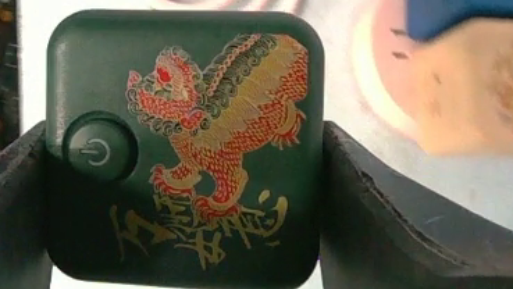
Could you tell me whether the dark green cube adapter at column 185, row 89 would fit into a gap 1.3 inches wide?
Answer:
no
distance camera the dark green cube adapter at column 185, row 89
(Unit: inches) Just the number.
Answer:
4.6
